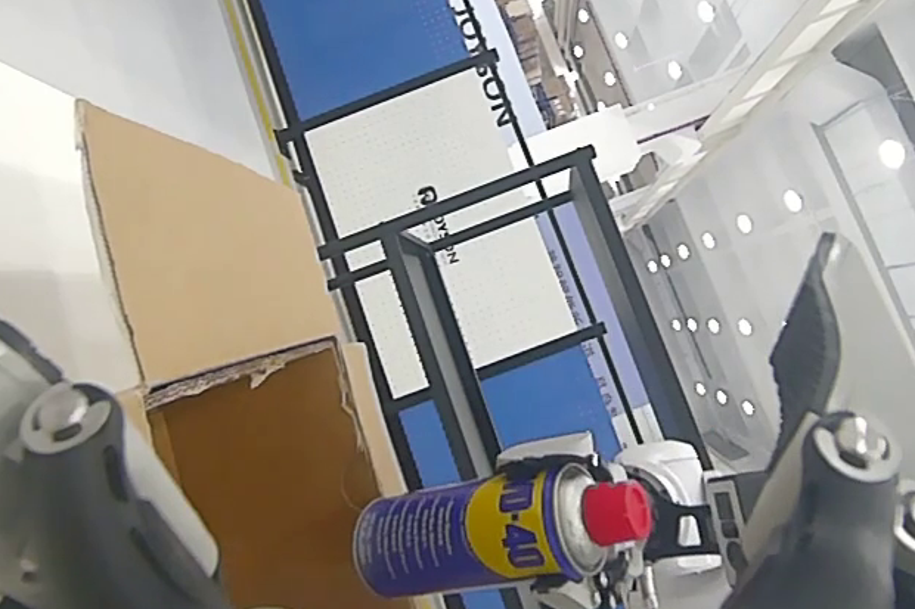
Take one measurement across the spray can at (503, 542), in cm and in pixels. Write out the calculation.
Physical size ≈ 5.9 cm
Edges: (497, 474), (507, 581)
Apparent size = √((507 - 497)² + (581 - 474)²) = 107 px
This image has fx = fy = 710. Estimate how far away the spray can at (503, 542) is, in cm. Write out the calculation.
Distance from the camera = focal length × physical size / apparent size = 710 × 5.9 / 107 = 39.1 cm
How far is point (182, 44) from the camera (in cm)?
279.0
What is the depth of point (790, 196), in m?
5.958
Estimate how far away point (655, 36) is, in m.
5.599
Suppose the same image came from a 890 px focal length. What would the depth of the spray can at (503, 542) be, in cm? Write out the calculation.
Distance from the camera = focal length × physical size / apparent size = 890 × 5.9 / 107 = 49.1 cm
